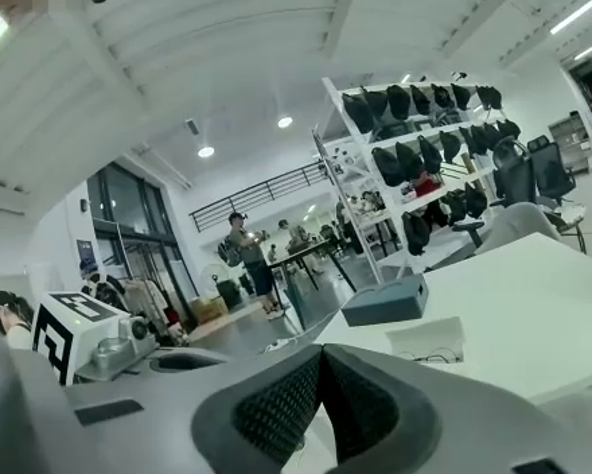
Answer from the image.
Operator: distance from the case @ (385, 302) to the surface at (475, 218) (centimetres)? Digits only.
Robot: 129.8
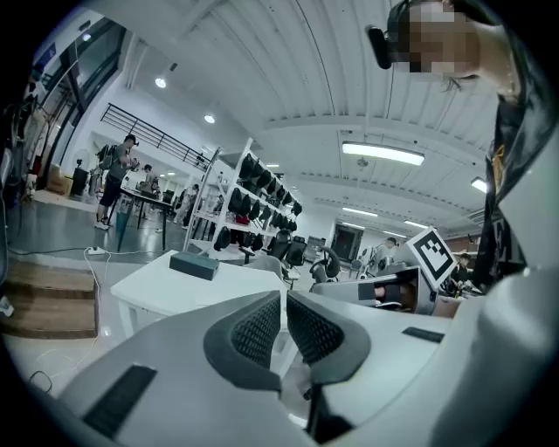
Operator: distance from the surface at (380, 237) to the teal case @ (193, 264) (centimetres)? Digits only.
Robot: 550.7
